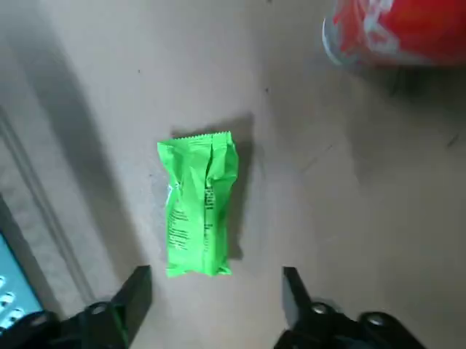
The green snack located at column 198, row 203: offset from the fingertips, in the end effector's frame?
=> left by 17 mm, up by 30 mm, forward by 46 mm
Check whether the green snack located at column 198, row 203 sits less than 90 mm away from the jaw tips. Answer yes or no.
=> yes
